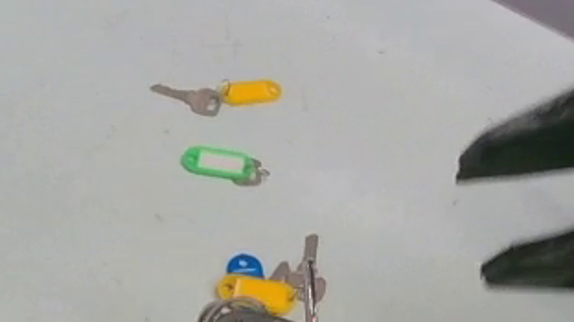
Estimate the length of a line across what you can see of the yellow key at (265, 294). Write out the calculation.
Real size ≈ 4.7 cm
Endpoints: (221, 281), (295, 303)
Size in the image = √((295 − 221)² + (303 − 281)²) = 77 px
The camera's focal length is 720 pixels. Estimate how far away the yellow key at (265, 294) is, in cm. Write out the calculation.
Depth = focal length × real size / size in the image = 720 × 4.7 / 77 = 43.9 cm
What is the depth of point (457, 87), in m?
0.604
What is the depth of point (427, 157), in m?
0.547
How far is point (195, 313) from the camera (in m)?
0.429
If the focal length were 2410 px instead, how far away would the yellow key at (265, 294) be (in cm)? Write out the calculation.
Depth = focal length × real size / size in the image = 2410 × 4.7 / 77 = 147.1 cm
